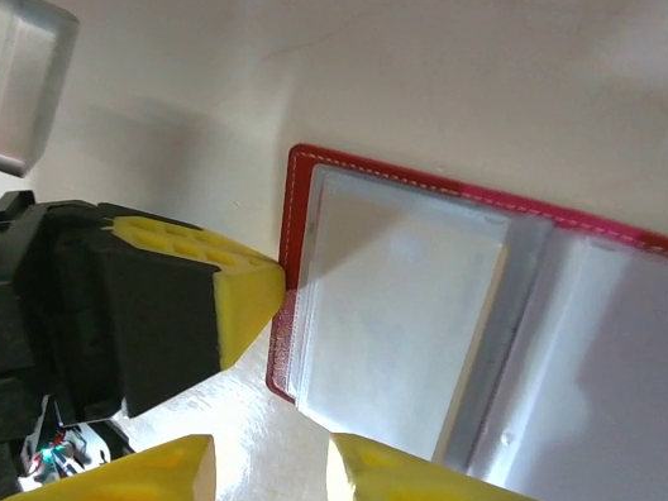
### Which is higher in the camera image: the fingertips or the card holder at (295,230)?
The card holder at (295,230).

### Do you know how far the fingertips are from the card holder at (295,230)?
Around 0.096 metres.

